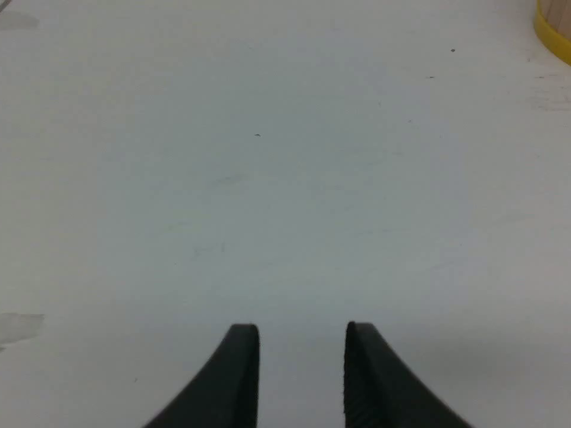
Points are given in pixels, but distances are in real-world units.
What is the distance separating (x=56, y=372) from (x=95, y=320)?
30mm

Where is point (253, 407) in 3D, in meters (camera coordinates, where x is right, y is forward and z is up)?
(-0.006, 0.106, -0.039)

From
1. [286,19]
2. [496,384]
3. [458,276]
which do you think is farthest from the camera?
[286,19]

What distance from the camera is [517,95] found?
38.9cm

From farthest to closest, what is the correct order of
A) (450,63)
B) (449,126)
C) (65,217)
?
(450,63)
(449,126)
(65,217)

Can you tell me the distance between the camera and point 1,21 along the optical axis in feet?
1.739

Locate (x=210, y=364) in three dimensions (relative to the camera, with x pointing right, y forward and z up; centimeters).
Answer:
(-1.3, 9.5, -2.7)

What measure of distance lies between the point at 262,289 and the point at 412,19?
13.03 inches

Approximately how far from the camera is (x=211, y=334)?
0.249 meters

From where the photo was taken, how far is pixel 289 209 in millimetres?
311

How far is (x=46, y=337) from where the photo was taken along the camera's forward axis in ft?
0.830

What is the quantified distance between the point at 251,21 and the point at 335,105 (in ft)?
0.537

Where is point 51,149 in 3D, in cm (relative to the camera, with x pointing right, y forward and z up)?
(-16.0, 36.8, 4.4)

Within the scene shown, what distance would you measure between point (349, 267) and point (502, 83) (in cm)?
21.9

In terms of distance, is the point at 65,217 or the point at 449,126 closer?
the point at 65,217

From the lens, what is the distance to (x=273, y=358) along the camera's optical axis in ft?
0.784

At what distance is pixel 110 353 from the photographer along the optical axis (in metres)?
0.245

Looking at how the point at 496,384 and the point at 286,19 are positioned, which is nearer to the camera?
the point at 496,384

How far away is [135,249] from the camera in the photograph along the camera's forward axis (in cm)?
29.3

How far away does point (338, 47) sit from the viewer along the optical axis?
45.6cm

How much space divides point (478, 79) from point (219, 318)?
0.913 feet

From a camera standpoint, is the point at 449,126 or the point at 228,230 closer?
the point at 228,230

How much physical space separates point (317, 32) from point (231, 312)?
0.308 metres
